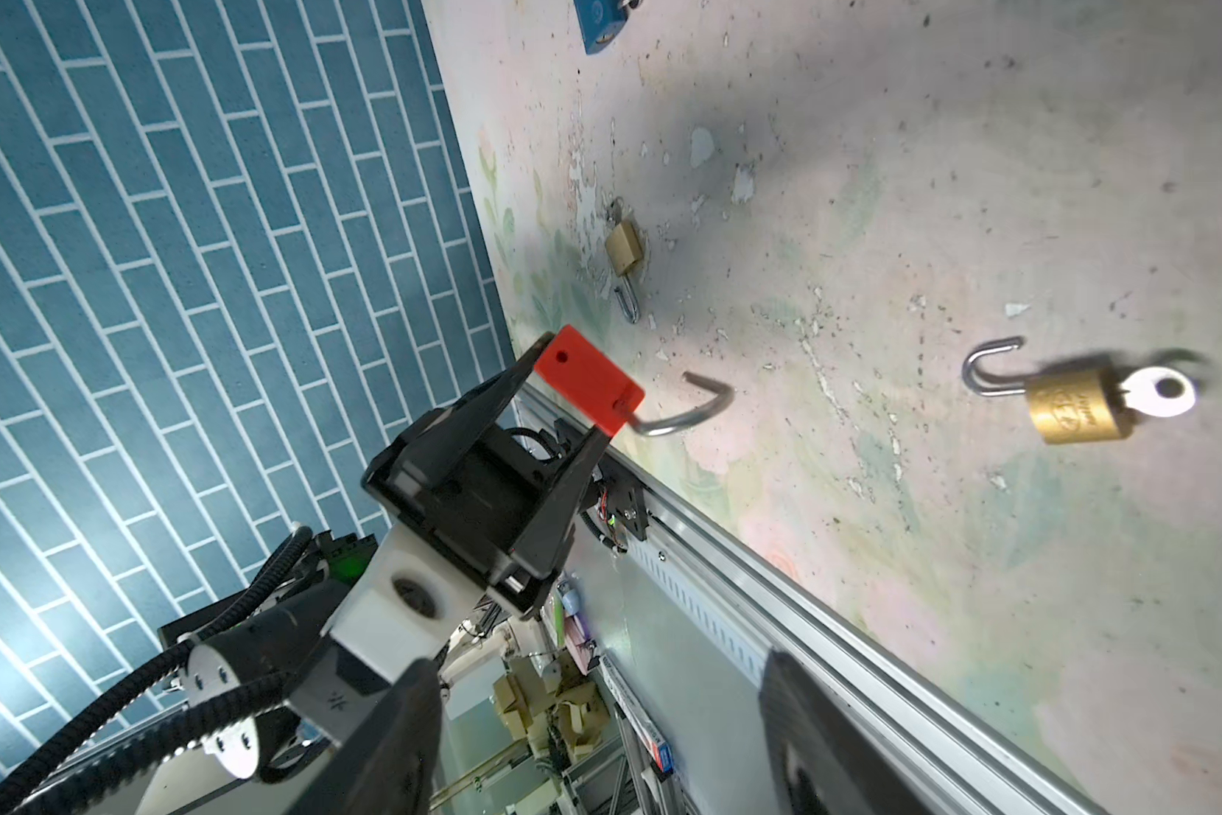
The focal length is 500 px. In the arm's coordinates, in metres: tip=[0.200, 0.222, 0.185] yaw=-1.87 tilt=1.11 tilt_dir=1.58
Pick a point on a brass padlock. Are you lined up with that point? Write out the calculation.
Brass padlock: at (1075, 408)
Where the gripper would land if it went straight down: (1067, 395)
Offset right in the image ≈ 0.004 m
Offset up in the image ≈ -0.002 m
Image right, in the arm's axes = (cos(yaw), sin(yaw)) = (cos(-1.87), sin(-1.87)) = (-0.295, -0.956)
Image up, in the arm's axes = (-sin(yaw), cos(yaw)) = (0.956, -0.295)
Move = offset right * image right + offset up * image up = 0.004 * (-0.295, -0.956) + (-0.002) * (0.956, -0.295) = (-0.003, -0.003) m
New position = tip + move = (0.200, 0.222) + (-0.003, -0.003) = (0.197, 0.219) m
Length of the move = sqrt((-0.003)^2 + (-0.003)^2) = 0.004 m
Lined up (within 0.02 m)? 0.004 < 0.02, so yes
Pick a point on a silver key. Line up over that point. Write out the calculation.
Silver key: at (1167, 393)
Where the gripper would land if it went straight down: (1067, 395)
Offset right in the image ≈ 0.015 m
Offset up in the image ≈ 0.011 m
Image right, in the arm's axes = (cos(yaw), sin(yaw)) = (cos(-1.87), sin(-1.87)) = (-0.295, -0.956)
Image up, in the arm's axes = (-sin(yaw), cos(yaw)) = (0.956, -0.295)
Move = offset right * image right + offset up * image up = 0.015 * (-0.295, -0.956) + 0.011 * (0.956, -0.295) = (0.006, -0.018) m
New position = tip + move = (0.200, 0.222) + (0.006, -0.018) = (0.206, 0.204) m
Length of the move = sqrt(0.006^2 + (-0.018)^2) = 0.019 m
Already lined up (within 0.02 m)? 0.019 < 0.02, so yes
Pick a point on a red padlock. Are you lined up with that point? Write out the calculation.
Red padlock: at (589, 379)
Where the gripper would land if it went straight down: (1067, 395)
Offset right in the image ≈ -0.094 m
Offset up in the image ≈ -0.020 m, ignoring height (the point only appears above the landing spot because of the viewpoint)
Image right, in the arm's axes = (cos(yaw), sin(yaw)) = (cos(-1.87), sin(-1.87)) = (-0.295, -0.956)
Image up, in the arm's axes = (-sin(yaw), cos(yaw)) = (0.956, -0.295)
Move = offset right * image right + offset up * image up = -0.094 * (-0.295, -0.956) + (-0.020) * (0.956, -0.295) = (0.009, 0.096) m
New position = tip + move = (0.200, 0.222) + (0.009, 0.096) = (0.209, 0.318) m
Length of the move = sqrt(0.009^2 + 0.096^2) = 0.096 m
Lined up (within 0.02 m)? 0.096 >= 0.02, so no
